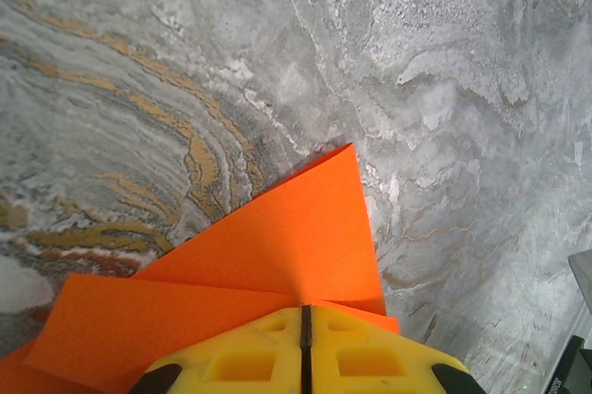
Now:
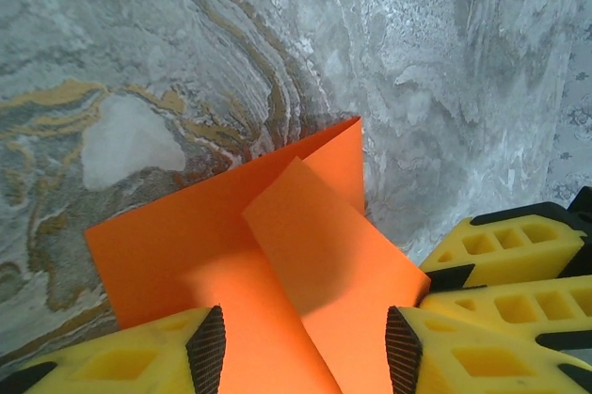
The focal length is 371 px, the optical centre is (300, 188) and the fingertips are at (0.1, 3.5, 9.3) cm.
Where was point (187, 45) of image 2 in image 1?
[9, 125]
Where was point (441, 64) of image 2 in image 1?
[466, 40]
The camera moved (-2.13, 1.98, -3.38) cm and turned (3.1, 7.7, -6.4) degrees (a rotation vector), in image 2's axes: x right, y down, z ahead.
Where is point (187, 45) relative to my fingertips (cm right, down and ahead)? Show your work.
Match in image 1: (9, 125)
Lens distortion: small
With the camera's turn undone = (9, 125) rotated by (-3.1, -7.7, 6.4) degrees = (-68, 100)
Shift in x = -68 − 187 = -255 px
Pixels from centre = -68 − 300 = -368 px
Depth = (focal length × move right − pixels from centre × move ahead) / shift = (371 × (-2.13) − (-368) × (-3.38)) / (-255) = (-790.23 − 1243.84) / (-255) = -2034.07 / (-255) = 8.0 cm
Right of the camera = (x − centre x) × depth / focal length = (187 − 300) × 8.0 / 371 = -2.4 cm
Down from the camera = (y − centre y) × depth / focal length = (45 − 188) × 8.0 / 371 = -3.1 cm
Offset = (right, down, depth) − fingertips = (-2.4, -3.1, 8.0) − (0.1, 3.5, 9.3) = (-2.5, -6.6, -1.3) cm
Between the fingers? no
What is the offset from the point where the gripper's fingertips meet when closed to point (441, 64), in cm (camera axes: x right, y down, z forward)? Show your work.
Match in image 1: (466, 40)
Lens distortion: small
With the camera's turn undone = (466, 40) rotated by (-3.1, -7.7, 6.4) degrees = (420, 85)
Shift in x = 420 − 441 = -21 px
Pixels from centre = 420 − 300 = 120 px
Depth = (focal length × move right − pixels from centre × move ahead) / shift = (371 × (-2.13) − 120 × (-3.38)) / (-21) = (-790.23 − (-405.6)) / (-21) = -384.63 / (-21) = 18.3 cm
Right of the camera ≈ 7.1 cm
Down from the camera ≈ -6.2 cm
Offset = (right, down, depth) − fingertips = (7.1, -6.2, 18.3) − (0.1, 3.5, 9.3) = (7.0, -9.7, 9.0) cm
Between the fingers? no
